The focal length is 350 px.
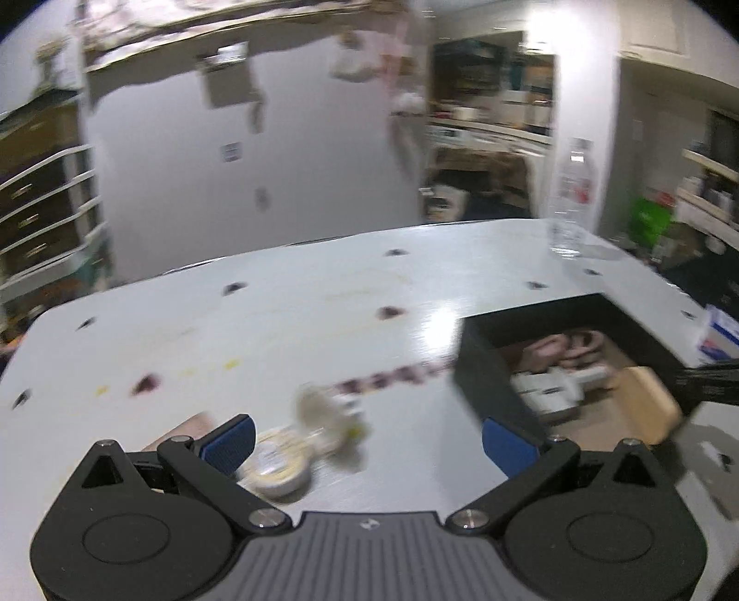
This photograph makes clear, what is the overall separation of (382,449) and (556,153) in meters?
2.08

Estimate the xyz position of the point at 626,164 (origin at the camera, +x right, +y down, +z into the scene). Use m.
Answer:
(1.395, -0.933, 1.296)

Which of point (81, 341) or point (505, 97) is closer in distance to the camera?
point (81, 341)

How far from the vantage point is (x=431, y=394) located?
301 millimetres

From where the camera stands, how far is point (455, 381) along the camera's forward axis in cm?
30.1

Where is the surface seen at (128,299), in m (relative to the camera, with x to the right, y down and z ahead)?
(-0.374, -0.059, 0.440)

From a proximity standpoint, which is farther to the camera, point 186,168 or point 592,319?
point 186,168

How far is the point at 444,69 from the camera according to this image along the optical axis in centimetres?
258.6

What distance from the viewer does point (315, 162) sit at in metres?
1.00

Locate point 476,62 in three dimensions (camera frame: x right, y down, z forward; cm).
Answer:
(96.6, -245.5, 224.3)

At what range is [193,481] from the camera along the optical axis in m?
0.07

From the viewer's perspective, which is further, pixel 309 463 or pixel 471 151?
pixel 471 151

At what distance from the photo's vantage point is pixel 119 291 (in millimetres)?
461

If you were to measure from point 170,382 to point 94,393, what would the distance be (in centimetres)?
10.2

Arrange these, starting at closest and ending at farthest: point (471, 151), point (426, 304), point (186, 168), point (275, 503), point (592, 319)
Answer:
point (275, 503) → point (592, 319) → point (426, 304) → point (186, 168) → point (471, 151)

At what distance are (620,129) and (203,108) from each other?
1.86 meters

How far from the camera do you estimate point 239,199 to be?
988 millimetres

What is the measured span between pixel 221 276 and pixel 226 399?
10.12 inches

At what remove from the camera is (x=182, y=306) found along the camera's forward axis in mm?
420

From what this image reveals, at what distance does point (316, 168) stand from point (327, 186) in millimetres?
75

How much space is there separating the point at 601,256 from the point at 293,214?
91.7cm

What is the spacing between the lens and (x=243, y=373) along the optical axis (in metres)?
0.32

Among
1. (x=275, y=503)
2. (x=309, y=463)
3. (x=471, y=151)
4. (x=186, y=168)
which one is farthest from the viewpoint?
(x=471, y=151)
